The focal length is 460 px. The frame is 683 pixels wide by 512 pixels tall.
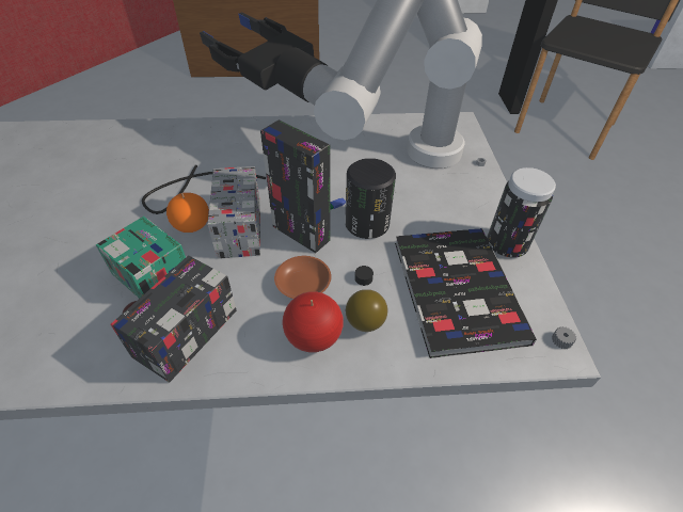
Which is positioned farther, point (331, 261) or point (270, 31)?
point (270, 31)

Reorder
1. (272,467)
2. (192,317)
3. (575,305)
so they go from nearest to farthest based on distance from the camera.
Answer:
(192,317) → (272,467) → (575,305)

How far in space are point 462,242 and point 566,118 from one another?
216.0cm

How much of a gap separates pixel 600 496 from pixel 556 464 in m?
0.123

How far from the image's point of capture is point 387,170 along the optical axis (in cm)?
68.8

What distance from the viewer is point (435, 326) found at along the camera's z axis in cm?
61.4

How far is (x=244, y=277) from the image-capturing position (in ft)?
2.251

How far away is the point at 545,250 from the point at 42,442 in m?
1.825

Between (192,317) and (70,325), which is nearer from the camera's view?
(192,317)

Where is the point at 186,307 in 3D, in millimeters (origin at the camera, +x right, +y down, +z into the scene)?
(-187, 62, 554)

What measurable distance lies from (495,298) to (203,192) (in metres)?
0.520

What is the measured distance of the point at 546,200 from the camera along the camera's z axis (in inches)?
25.19

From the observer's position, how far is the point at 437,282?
2.182ft

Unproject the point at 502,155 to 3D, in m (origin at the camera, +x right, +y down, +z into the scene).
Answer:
(0.786, -0.493, 2.250)

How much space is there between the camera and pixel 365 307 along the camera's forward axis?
0.588 m

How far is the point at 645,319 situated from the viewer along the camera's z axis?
1613 mm

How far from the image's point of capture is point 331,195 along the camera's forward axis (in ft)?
2.671
